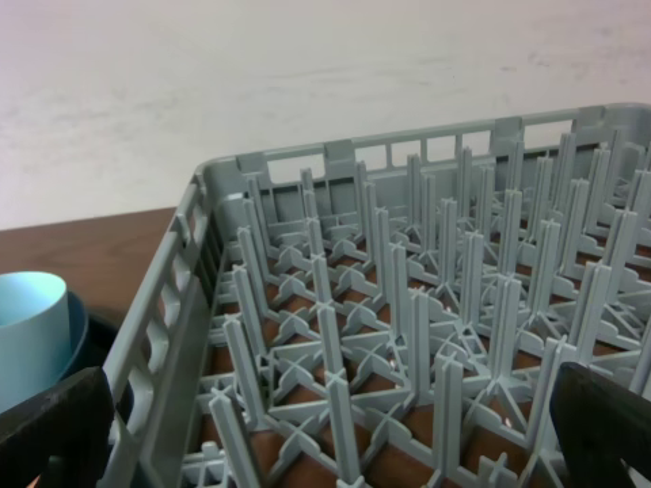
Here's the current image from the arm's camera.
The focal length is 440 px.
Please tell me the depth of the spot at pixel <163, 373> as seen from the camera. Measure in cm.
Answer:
That's 26.1 cm.
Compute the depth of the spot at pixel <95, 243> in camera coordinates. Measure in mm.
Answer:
The camera is 554 mm from the spot at pixel <95, 243>.
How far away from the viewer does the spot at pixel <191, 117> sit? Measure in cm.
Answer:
56.0 cm, roughly.
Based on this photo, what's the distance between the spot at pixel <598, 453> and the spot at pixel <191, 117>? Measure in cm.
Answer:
Roughly 56.5 cm.
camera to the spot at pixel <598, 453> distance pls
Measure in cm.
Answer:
8.1 cm.
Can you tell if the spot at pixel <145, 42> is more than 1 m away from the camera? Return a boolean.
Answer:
false
